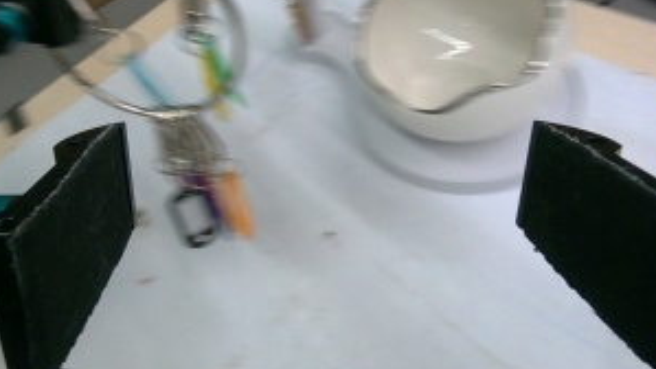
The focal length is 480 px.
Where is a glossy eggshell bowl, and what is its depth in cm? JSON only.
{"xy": [461, 51], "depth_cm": 36.8}
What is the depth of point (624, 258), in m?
0.071
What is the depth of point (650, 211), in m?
0.066
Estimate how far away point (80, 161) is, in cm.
8.0
